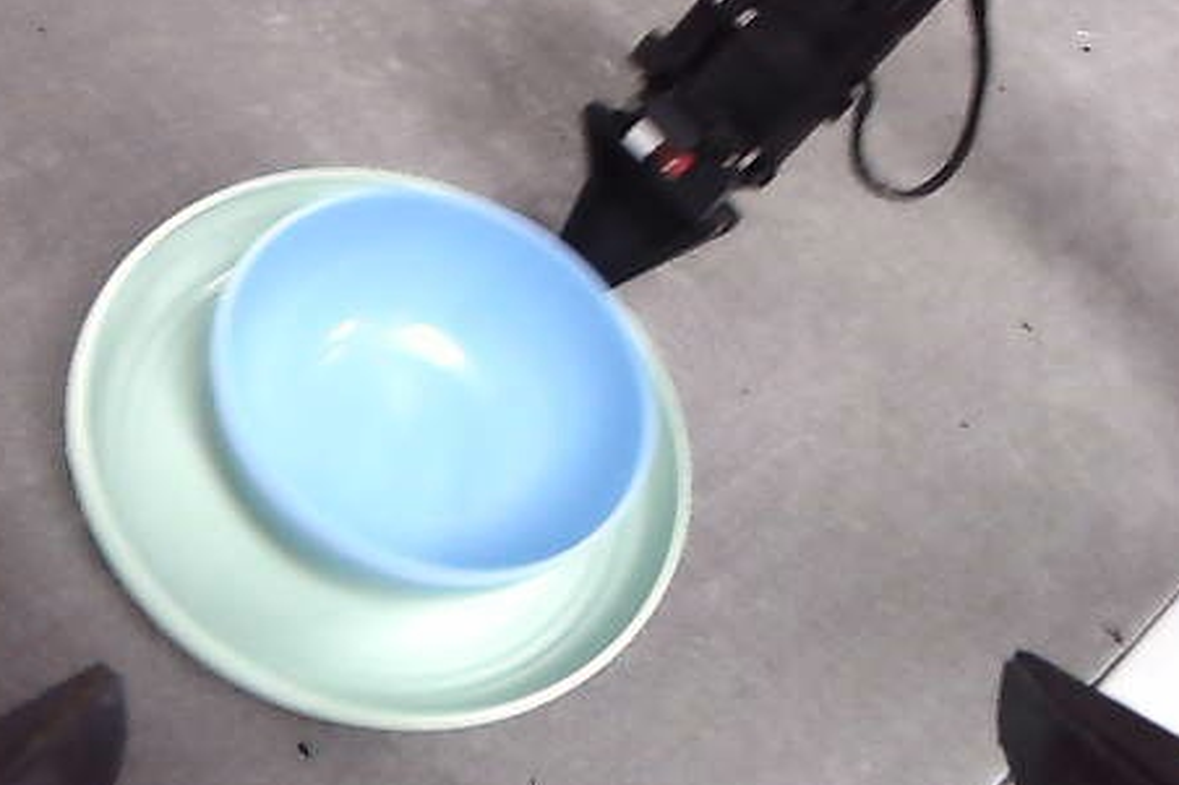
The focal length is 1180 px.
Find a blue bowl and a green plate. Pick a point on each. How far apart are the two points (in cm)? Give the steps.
Blue bowl: at (434, 392), depth ≈ 42.8 cm
Green plate: at (324, 642), depth ≈ 37.1 cm
Gap in the image plane ≈ 8.4 cm
Depth gap = 42.8 - 37.1 = 5.7 cm
Straight-line distance = √(gap in the image plane² + depth gap²) = √(8.4² + 5.7²) = 10.2 cm
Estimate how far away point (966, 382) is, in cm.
54.0
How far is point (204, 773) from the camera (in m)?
0.363
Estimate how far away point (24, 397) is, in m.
0.424
